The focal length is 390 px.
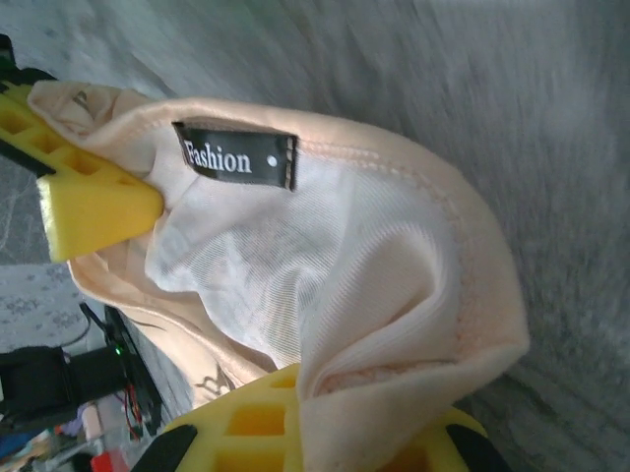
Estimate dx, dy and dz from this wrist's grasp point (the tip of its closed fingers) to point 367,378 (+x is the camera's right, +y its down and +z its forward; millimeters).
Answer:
(8, -10, -25)

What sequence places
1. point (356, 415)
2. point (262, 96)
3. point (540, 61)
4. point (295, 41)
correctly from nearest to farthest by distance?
1. point (356, 415)
2. point (540, 61)
3. point (295, 41)
4. point (262, 96)

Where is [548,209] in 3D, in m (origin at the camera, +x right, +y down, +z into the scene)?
(0.062, -0.007, 0.102)

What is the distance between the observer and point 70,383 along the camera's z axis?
1.450 feet

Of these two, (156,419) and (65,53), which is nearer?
(156,419)

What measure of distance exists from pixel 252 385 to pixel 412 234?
0.045 meters

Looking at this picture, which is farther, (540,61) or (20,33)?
(20,33)

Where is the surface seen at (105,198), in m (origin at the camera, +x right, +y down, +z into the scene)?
(-0.071, -0.013, 0.129)

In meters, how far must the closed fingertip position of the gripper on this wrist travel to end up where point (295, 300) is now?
0.022

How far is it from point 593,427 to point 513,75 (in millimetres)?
97

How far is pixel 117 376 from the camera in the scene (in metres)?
0.476

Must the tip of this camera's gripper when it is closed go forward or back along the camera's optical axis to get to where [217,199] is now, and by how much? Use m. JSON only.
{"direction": "forward", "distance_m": 0.029}

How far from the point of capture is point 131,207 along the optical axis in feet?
0.447

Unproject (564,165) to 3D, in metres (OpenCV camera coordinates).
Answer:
(0.063, -0.018, 0.097)

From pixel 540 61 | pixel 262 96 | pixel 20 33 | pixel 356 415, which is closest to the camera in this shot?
pixel 356 415

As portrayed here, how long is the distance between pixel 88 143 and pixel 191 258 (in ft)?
0.188

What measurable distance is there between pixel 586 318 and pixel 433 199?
0.191ft

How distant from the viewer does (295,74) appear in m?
0.171

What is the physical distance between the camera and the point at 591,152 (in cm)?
9.2

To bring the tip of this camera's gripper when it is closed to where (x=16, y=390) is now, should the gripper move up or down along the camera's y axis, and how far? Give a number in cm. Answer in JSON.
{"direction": "down", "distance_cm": 12.8}

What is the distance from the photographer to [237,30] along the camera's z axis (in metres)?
0.200

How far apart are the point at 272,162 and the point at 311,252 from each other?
1.09 inches

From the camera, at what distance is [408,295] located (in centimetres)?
7.3

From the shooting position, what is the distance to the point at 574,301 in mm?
100

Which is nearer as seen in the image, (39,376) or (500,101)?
(500,101)

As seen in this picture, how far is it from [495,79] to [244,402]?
104 millimetres

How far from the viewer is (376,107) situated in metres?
0.140
